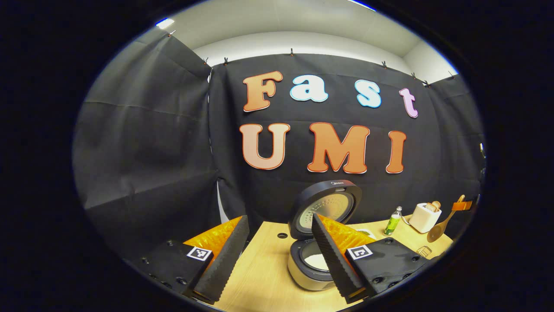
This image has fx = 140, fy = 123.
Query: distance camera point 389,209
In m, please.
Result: 0.66
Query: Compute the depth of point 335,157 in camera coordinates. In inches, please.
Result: 29
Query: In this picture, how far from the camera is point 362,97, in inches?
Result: 25
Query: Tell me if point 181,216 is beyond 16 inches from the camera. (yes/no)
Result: yes
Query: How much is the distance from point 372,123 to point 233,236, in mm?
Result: 870
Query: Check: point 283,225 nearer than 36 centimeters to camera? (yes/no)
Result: no
